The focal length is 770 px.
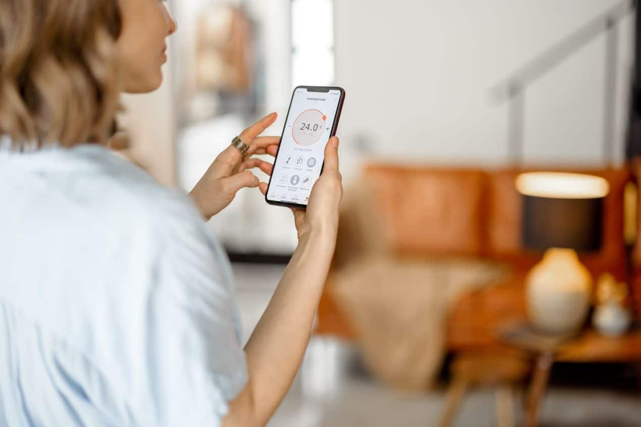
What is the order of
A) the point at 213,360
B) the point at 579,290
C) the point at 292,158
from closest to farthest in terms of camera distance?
the point at 213,360 < the point at 292,158 < the point at 579,290

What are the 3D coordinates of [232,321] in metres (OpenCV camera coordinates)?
(-0.07, 0.09, 0.65)

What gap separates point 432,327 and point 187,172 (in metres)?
2.55

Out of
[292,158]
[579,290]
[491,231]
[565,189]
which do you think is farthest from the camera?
[491,231]

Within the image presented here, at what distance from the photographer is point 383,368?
3225 mm

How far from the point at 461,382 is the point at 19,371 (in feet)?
6.83

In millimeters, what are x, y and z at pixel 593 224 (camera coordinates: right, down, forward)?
(945, 37, 2674)

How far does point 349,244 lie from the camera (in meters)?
3.72

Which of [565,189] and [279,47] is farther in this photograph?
[279,47]

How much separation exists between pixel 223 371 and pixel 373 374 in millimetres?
2782

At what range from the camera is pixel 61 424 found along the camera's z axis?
2.03 ft

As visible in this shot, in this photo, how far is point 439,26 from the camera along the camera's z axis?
4.86m

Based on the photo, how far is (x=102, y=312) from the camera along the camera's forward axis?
0.58 m

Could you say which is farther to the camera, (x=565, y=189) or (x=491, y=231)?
(x=491, y=231)

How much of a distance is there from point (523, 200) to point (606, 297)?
0.47m

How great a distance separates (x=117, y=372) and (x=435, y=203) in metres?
3.32

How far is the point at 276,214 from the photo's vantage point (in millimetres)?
5008

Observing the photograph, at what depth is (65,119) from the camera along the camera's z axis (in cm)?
60

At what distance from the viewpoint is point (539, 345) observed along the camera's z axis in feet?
8.41

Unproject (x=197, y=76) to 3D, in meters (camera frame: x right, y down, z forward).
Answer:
(-0.82, -0.91, 5.13)

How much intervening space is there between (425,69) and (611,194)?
1.69 metres

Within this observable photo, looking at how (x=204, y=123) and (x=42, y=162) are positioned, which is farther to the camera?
(x=204, y=123)

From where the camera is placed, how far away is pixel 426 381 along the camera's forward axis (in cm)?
317
